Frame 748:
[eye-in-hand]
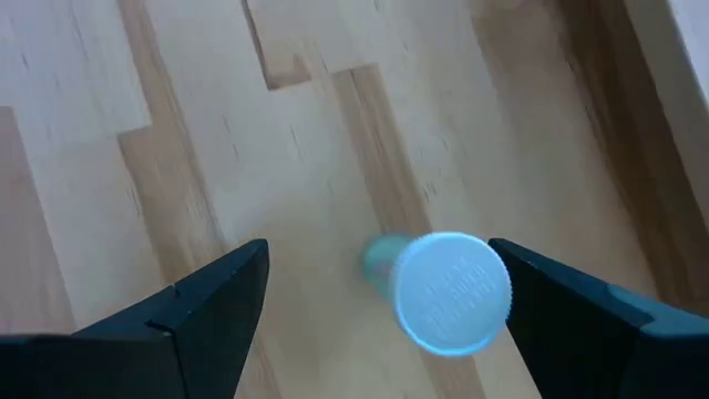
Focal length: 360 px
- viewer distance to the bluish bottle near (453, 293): 8.0 centimeters
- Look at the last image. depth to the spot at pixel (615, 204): 14.9 centimeters
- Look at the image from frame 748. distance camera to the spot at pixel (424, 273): 8.0 centimeters
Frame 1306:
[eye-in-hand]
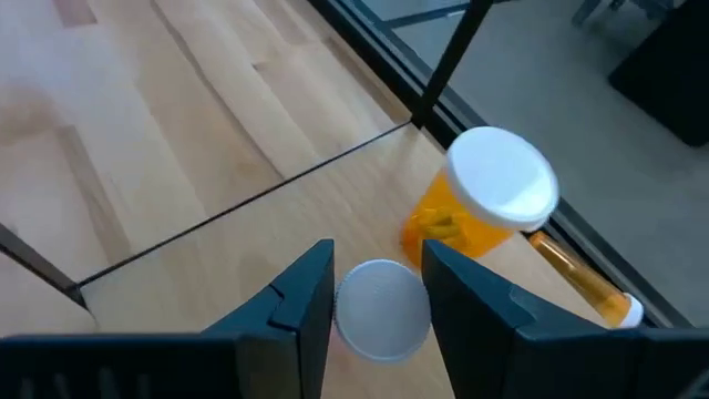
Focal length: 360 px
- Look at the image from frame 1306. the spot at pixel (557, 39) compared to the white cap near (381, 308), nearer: The white cap near (381, 308)
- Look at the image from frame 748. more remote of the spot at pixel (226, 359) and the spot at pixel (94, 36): The spot at pixel (94, 36)
